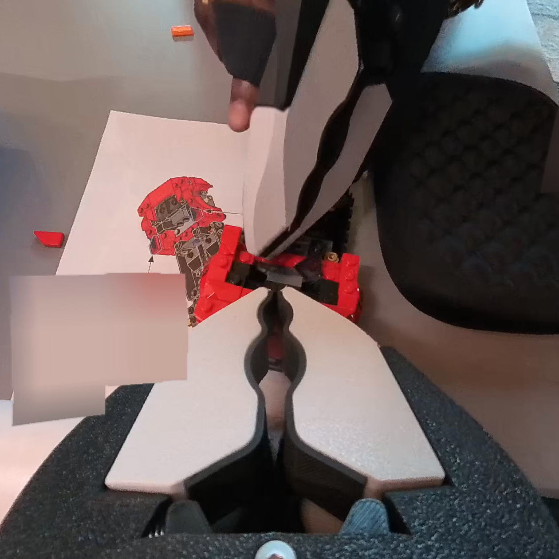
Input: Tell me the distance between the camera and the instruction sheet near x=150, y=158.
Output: 22.5cm.
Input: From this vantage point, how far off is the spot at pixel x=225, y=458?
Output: 6.5cm.
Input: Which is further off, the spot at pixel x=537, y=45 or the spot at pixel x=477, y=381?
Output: The spot at pixel x=537, y=45.
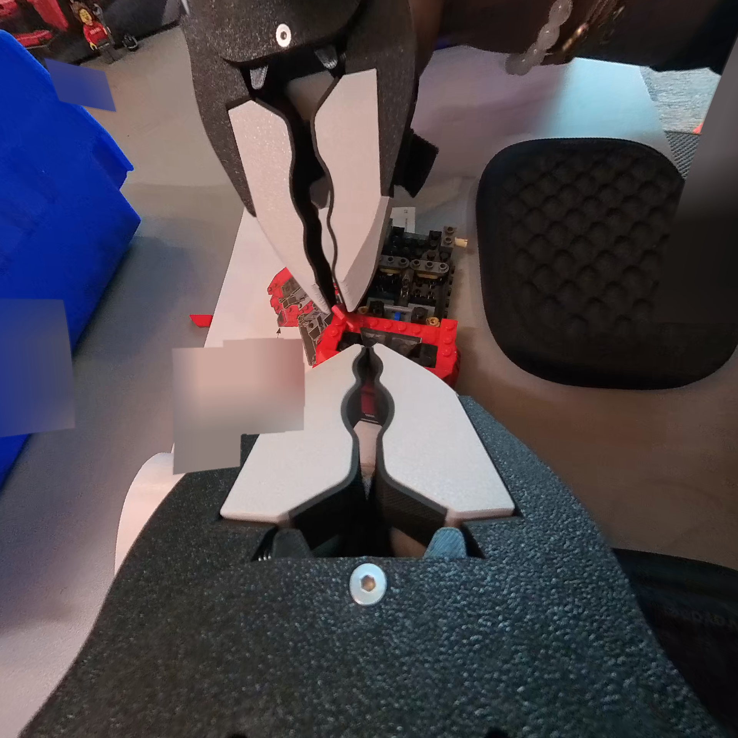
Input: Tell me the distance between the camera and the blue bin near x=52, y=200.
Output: 16.8cm.
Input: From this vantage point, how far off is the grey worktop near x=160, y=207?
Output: 24.6cm.
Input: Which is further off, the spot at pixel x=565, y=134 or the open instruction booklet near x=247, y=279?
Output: The spot at pixel x=565, y=134.
